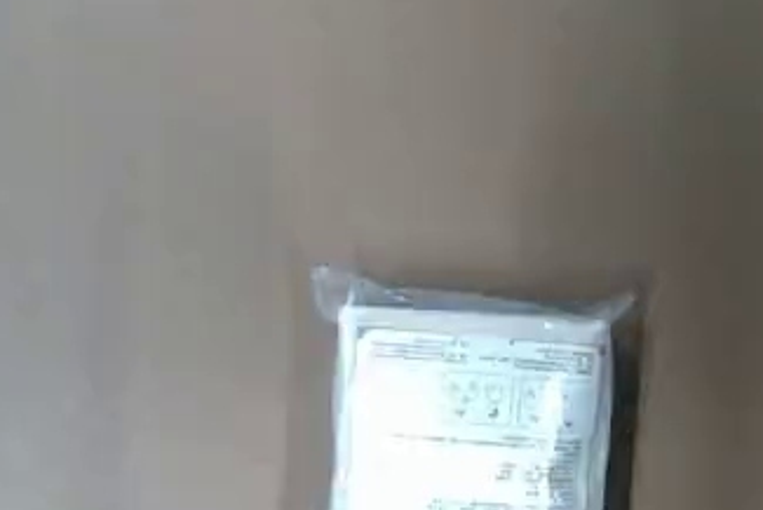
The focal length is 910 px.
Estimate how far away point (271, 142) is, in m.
0.27
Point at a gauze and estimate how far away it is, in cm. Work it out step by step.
Location: (468, 487)
Edges: (333, 475), (604, 498)
Size in pixels = sqrt((604 - 333)^2 + (498 - 475)^2) = 272 px
Physical size ≈ 7.7 cm
Depth = focal length * physical size / size in pixels = 910 * 7.7 / 272 = 25.8 cm
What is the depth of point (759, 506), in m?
0.27
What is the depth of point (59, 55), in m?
0.28
